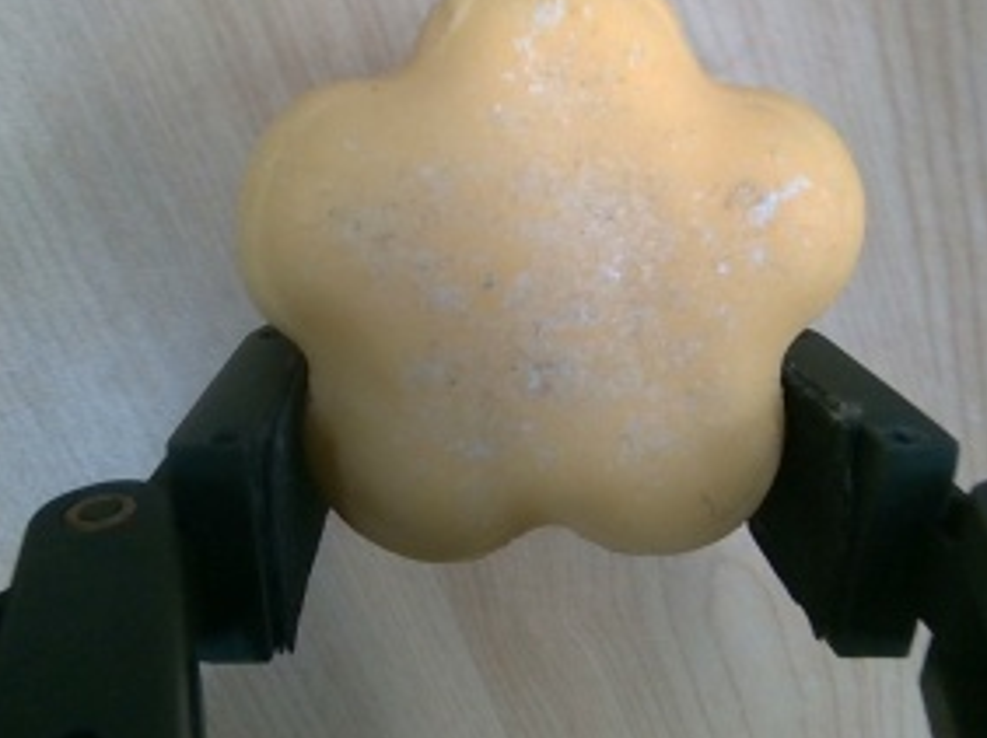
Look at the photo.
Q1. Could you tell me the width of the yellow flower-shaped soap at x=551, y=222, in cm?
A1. The yellow flower-shaped soap at x=551, y=222: about 6.0cm.

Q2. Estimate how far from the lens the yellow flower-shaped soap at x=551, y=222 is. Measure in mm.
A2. 69mm, roughly.

